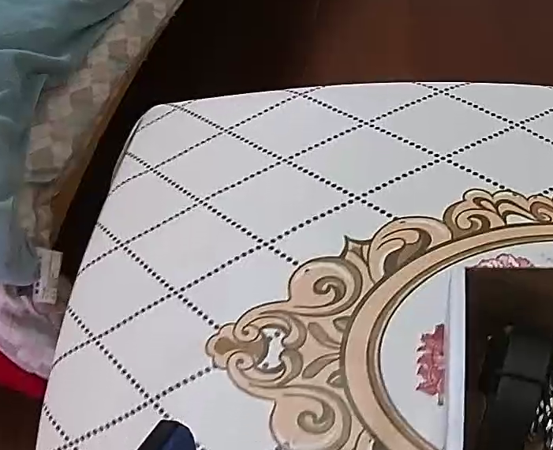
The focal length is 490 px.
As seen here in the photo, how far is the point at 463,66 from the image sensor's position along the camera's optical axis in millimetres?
1024

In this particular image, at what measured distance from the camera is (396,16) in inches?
47.10

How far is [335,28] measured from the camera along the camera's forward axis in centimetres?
121.4

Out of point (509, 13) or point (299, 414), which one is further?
point (509, 13)

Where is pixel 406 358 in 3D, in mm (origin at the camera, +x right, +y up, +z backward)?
(65, -68, -234)

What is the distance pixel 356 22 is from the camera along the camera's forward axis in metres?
1.211

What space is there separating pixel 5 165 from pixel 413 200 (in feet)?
1.068

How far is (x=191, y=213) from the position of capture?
0.327 metres

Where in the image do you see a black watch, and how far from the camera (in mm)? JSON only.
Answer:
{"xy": [506, 403], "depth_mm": 164}

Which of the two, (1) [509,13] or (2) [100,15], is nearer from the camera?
(2) [100,15]

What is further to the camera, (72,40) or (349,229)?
(72,40)

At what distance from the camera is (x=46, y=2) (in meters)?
0.427

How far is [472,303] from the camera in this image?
0.195 meters

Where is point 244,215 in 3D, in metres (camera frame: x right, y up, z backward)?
(-0.021, 0.006, -0.314)

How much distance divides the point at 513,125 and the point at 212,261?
22.2 centimetres

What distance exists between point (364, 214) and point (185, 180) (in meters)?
0.134

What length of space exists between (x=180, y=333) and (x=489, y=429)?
180 mm

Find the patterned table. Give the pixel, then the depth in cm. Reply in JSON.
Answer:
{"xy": [309, 189], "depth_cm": 31.2}

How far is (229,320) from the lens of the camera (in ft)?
0.897
